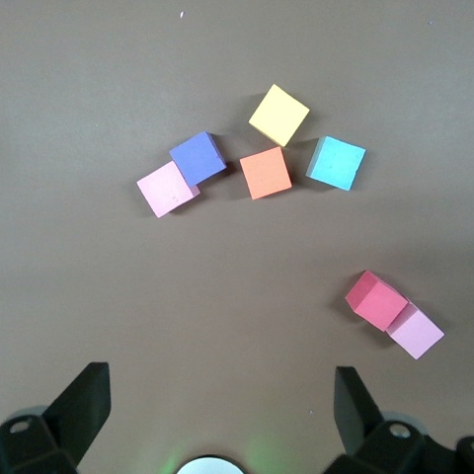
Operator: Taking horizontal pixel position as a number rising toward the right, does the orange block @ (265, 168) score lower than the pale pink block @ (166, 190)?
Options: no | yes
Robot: no
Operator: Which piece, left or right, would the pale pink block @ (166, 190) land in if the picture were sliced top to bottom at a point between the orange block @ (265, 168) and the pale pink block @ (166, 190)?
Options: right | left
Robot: left
